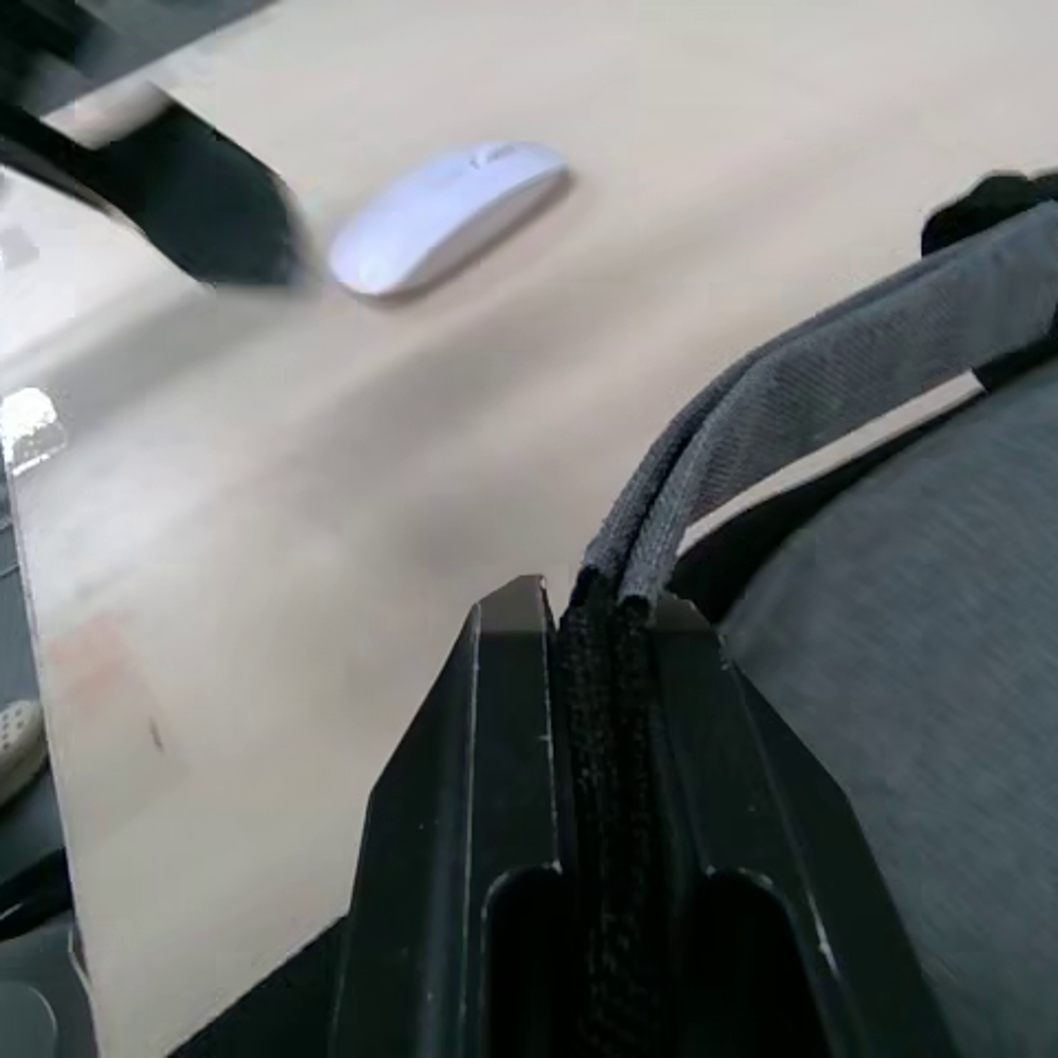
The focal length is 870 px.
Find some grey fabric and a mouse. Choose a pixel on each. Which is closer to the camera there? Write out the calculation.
Grey fabric: pixel (970, 629), depth: about 12.4 cm
Mouse: pixel (446, 210), depth: about 35.4 cm
Depths: 12.4 < 35.4
Closer to the camera: grey fabric
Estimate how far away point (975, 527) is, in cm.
13.4
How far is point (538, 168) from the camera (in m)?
0.36
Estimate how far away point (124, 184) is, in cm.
18.0
